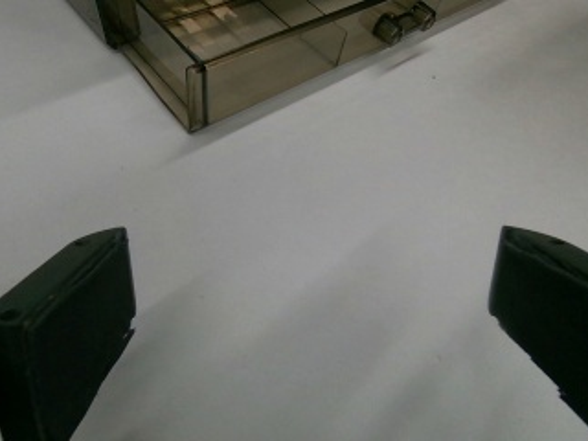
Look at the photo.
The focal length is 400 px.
Determine whether point (24, 239) is located at a distance greater than 2 inches from the camera.
a. Yes
b. No
=> a
So how far away from us is point (10, 85) in this picture?
a. 6.1 inches
b. 13.3 inches
=> a
how far between point (10, 85) and point (456, 267)
a. 7.3 inches
b. 3.6 inches
=> a
Find the depth of point (219, 166).
a. 12.5 inches
b. 5.8 inches
c. 27.0 inches
d. 58.0 inches
=> b
What distance is there between point (65, 153) and point (449, 147)?
a. 6.0 inches
b. 3.4 inches
=> a
What's the depth of point (17, 169) in this frame?
a. 22.8 inches
b. 10.9 inches
c. 2.5 inches
d. 5.3 inches
=> d
what is distance of point (449, 147) to the camera
a. 3.4 inches
b. 6.8 inches
=> b
Checking: how far is point (17, 169) from point (24, 239), in inches?
=> 1.2 inches
